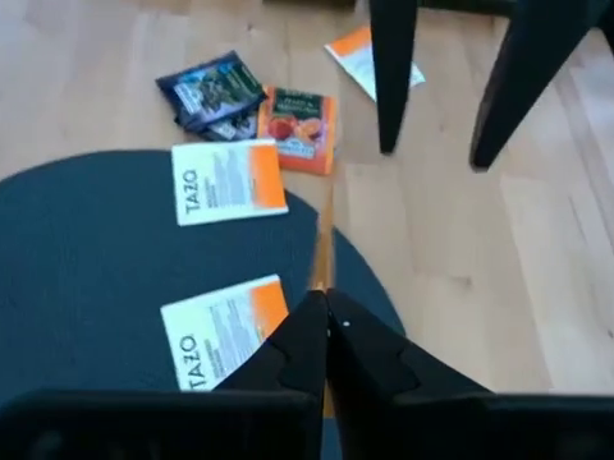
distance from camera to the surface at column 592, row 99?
0.449 m
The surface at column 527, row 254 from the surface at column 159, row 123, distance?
0.324 m
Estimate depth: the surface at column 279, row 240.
0.310 m
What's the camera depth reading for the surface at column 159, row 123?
0.333 m
